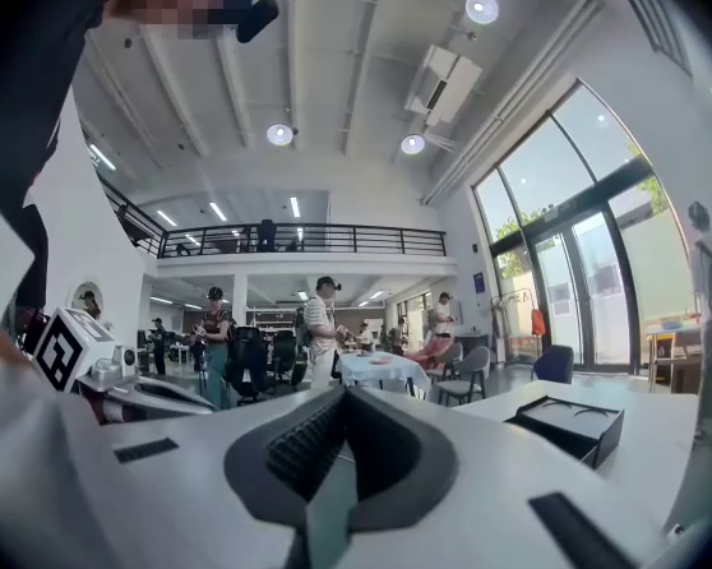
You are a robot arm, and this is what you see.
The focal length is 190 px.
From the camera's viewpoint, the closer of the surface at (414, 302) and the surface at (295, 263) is the surface at (295, 263).
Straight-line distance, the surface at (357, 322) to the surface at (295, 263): 9.9ft.
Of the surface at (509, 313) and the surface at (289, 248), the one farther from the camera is the surface at (289, 248).
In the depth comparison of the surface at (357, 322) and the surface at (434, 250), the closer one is the surface at (434, 250).
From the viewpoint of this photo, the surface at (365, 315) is 20.2ft away.
